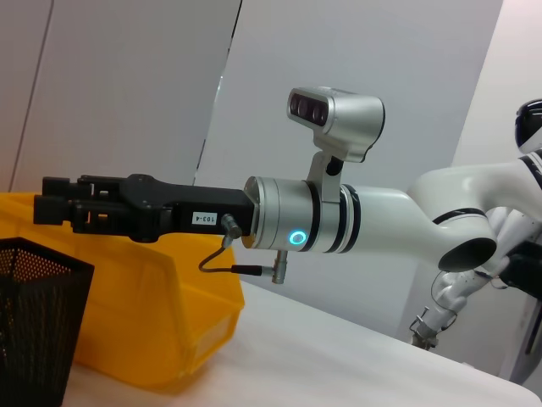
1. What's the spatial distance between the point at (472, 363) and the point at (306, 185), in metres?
2.350 metres
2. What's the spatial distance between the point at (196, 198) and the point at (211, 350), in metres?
0.152 metres
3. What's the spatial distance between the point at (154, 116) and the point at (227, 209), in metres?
0.345 metres
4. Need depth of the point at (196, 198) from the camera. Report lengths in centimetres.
41.8 centimetres
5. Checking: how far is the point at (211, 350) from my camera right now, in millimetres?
479 millimetres
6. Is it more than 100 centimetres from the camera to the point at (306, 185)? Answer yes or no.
No
